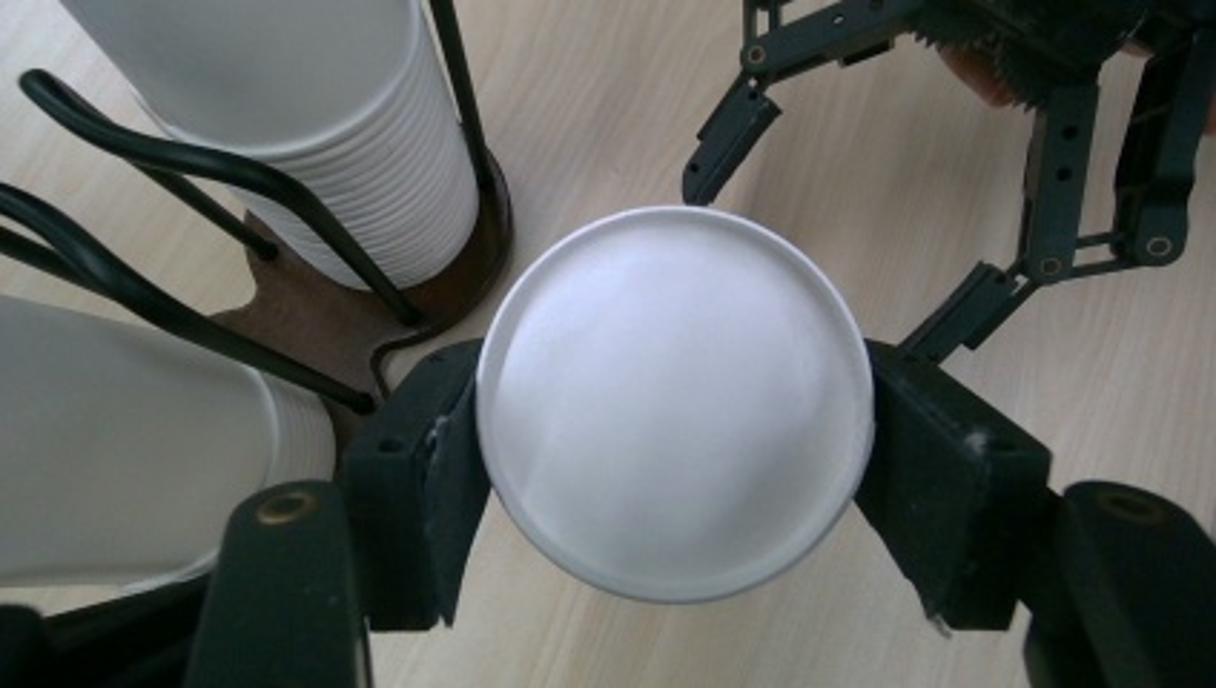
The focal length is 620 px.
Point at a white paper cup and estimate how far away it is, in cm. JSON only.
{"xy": [678, 394], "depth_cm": 8.8}
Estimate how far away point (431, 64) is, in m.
0.174
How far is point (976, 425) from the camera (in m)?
0.074
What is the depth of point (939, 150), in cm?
28.6
